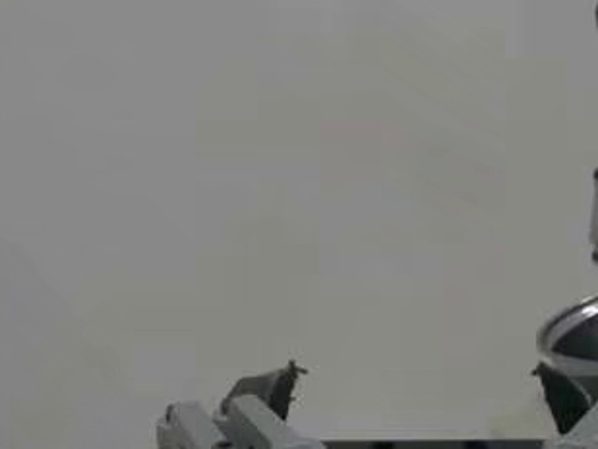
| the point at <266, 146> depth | 0.67 m |
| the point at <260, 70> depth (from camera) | 0.68 m |
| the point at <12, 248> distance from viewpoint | 0.69 m |
